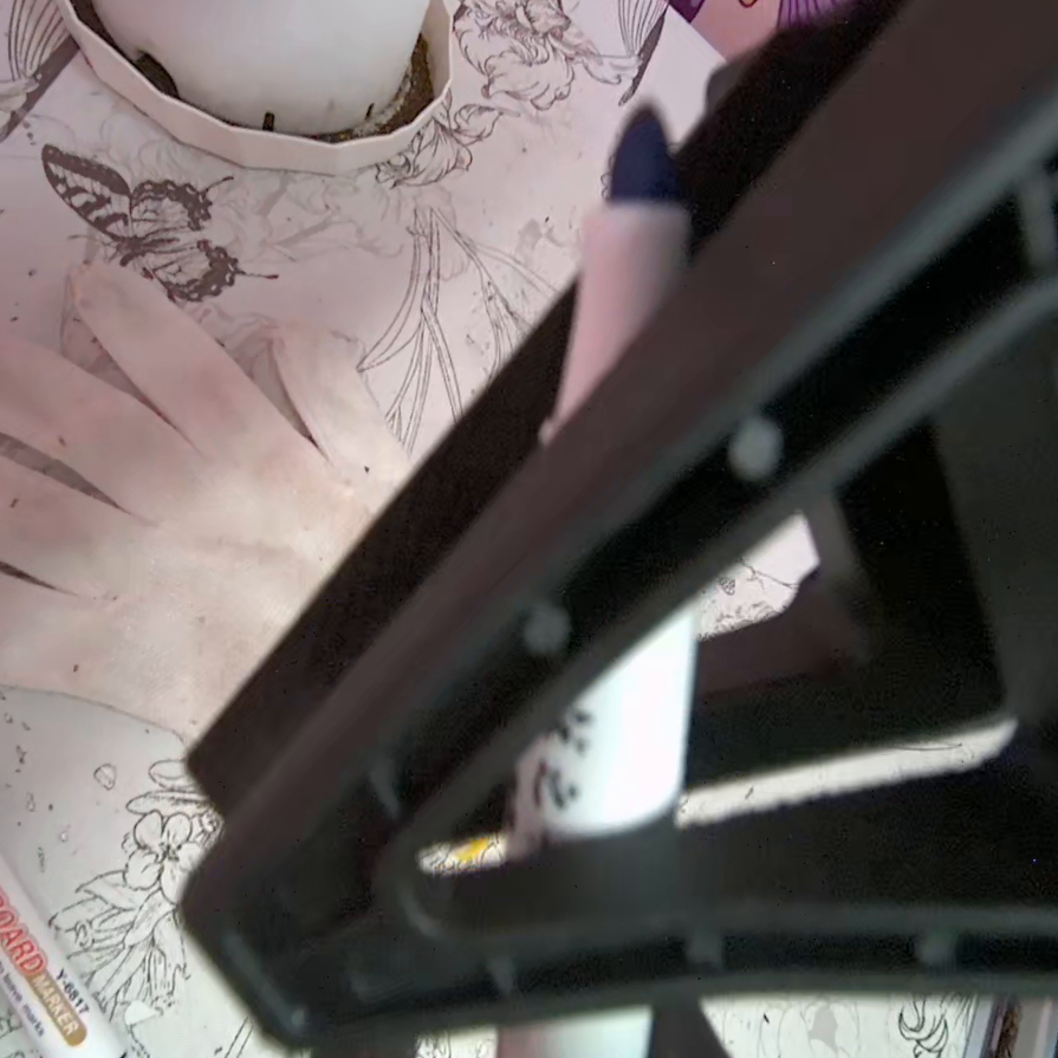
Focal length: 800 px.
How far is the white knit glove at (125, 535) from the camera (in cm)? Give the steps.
Real span ≈ 12.3 cm
Edges: (76, 696), (193, 321)
Span in pixels = sqrt((193 - 76)^2 + (696 - 321)^2) = 393 px
Depth = focal length * real span / span in pixels = 800 * 12.3 / 393 = 25.0 cm
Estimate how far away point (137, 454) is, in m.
0.256
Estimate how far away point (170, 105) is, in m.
0.294
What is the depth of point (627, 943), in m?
0.056
